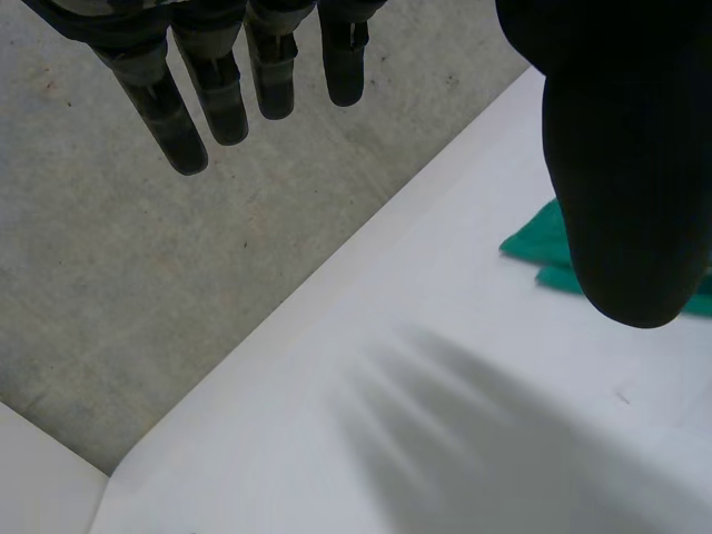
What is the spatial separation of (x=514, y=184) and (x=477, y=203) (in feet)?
0.130

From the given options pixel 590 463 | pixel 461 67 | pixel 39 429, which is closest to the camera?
pixel 590 463

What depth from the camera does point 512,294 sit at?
28.0cm

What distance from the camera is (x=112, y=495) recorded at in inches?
20.17

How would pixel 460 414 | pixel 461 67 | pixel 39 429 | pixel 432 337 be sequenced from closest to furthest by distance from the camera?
pixel 460 414, pixel 432 337, pixel 39 429, pixel 461 67

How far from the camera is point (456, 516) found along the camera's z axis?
0.186m

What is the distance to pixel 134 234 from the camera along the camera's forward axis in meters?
0.582

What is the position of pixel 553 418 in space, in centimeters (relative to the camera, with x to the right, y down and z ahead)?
(8.6, 6.5, 19.1)

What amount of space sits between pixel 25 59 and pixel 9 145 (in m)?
0.104

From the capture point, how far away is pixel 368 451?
0.257m

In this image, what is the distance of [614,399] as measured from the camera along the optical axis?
179 mm

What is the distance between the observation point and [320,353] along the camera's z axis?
41.0 centimetres

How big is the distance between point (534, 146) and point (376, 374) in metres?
0.292

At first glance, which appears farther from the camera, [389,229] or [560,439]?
[389,229]

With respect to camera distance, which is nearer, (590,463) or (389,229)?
(590,463)

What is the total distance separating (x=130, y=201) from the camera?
1.889ft

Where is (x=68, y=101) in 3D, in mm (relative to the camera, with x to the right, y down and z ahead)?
(-360, -211, 540)

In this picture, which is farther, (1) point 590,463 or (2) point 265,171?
(2) point 265,171

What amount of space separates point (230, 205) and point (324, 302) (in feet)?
0.706

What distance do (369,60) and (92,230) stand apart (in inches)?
18.11

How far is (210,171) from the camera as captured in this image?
603mm

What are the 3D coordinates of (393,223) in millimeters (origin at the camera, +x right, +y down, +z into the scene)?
(48, -63, 577)

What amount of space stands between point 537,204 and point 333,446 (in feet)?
0.784
